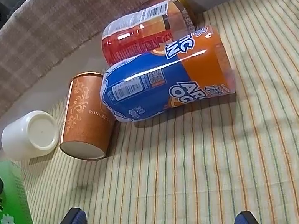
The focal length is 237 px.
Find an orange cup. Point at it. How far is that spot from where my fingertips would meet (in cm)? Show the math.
Where the fingertips would meet: at (160, 212), depth ≈ 12.9 cm
Orange cup: at (88, 118), depth ≈ 24.3 cm
Forward = object depth - fingertip depth = 24.3 - 12.9 = 11.4 cm
Right of the fingertips ≈ -7.5 cm
Down from the fingertips ≈ -6.7 cm
Total distance = √(forward² + right² + down²) = √(11.4² + (-7.5)² + (-6.7)²) = 15.2 cm
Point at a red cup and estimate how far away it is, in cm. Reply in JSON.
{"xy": [143, 34], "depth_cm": 23.5}
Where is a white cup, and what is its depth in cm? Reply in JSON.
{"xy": [29, 134], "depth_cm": 31.1}
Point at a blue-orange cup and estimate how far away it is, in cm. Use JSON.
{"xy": [167, 80], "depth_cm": 19.7}
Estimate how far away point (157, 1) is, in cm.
28.3
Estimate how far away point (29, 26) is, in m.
0.325
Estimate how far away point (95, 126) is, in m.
0.245
